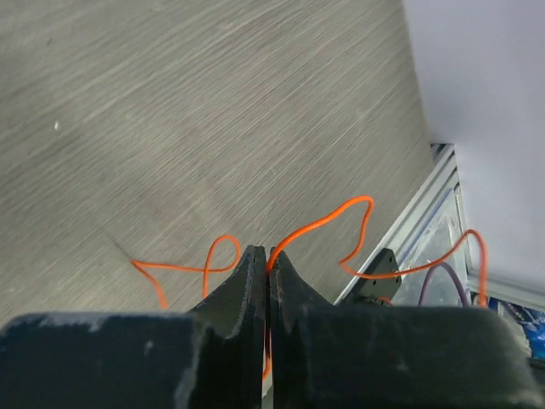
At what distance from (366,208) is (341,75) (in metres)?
0.149

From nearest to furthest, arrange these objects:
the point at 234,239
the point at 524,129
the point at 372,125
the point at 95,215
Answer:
the point at 95,215, the point at 234,239, the point at 372,125, the point at 524,129

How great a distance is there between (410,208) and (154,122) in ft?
1.192

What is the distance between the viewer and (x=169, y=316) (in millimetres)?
34

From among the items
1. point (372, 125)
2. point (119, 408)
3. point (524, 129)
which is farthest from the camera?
point (524, 129)

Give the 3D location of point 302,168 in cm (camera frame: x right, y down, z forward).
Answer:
(2.7, -3.2, 32.1)

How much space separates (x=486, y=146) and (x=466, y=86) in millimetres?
98

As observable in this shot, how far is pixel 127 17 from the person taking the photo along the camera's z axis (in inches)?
8.07

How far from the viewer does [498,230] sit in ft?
1.869

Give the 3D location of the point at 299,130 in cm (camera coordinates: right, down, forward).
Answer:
(2.4, -6.5, 31.2)

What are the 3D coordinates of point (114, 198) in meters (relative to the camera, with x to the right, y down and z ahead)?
(-0.097, -0.004, 0.215)

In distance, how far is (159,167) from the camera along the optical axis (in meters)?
0.232

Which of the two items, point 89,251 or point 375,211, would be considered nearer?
point 89,251

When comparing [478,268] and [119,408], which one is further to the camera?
[478,268]

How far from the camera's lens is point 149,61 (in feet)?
0.713

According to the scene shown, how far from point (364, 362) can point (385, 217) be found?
0.421m

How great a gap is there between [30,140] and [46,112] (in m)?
0.017

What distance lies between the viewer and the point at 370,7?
1.155 feet

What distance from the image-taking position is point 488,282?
632 millimetres

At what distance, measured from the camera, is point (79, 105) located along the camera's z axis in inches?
7.69

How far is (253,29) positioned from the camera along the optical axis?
10.40 inches

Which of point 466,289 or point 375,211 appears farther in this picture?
point 466,289

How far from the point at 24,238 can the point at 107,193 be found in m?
0.049
